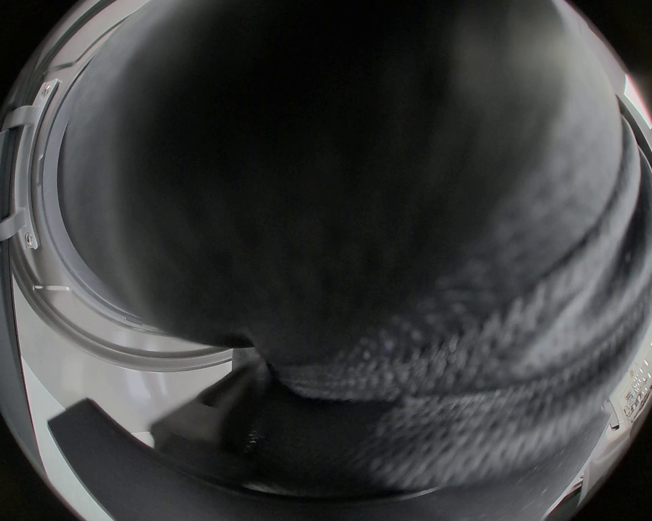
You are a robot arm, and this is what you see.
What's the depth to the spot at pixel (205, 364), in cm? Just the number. 19.3
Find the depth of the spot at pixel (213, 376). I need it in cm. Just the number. 21.2
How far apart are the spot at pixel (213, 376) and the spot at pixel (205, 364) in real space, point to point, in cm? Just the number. 4.2
